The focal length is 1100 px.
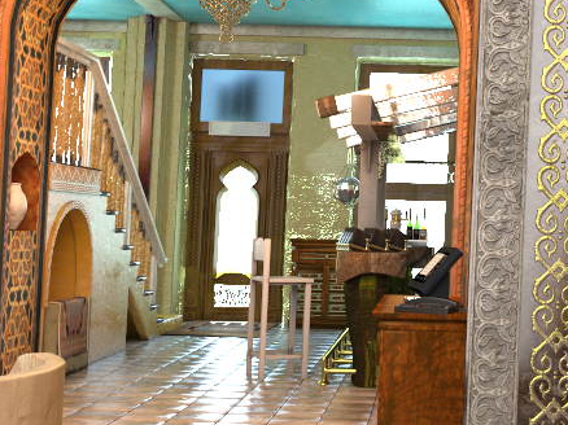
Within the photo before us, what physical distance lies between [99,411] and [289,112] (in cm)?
861

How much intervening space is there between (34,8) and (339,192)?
4.96 metres

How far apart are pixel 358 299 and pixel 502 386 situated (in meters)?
4.86

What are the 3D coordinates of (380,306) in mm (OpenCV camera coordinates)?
(533, 495, 5814)

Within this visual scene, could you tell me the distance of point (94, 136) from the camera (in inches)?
460

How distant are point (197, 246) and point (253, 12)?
3610 mm

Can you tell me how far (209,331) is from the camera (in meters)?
15.2

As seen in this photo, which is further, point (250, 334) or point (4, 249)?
point (250, 334)

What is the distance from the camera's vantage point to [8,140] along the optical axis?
9.11 m

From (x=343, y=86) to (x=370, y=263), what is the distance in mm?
7023

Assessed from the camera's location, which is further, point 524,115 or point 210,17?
point 210,17

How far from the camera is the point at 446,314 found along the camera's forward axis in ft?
17.5

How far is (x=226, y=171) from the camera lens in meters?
16.9

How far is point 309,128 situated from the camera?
16479 mm

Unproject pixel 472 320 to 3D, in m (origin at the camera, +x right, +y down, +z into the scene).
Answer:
(0.92, 0.52, 5.20)

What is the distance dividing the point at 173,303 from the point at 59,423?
47.2ft

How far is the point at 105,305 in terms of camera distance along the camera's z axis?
1203 cm

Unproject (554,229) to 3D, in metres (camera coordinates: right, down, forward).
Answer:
(1.32, 0.09, 5.25)

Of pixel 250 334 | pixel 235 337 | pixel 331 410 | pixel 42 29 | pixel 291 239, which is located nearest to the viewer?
pixel 331 410

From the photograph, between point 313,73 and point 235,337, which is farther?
point 313,73

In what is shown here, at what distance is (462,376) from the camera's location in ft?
17.7

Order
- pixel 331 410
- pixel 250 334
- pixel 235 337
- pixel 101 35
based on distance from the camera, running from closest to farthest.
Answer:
pixel 331 410
pixel 250 334
pixel 235 337
pixel 101 35

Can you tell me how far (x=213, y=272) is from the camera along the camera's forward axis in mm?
16838
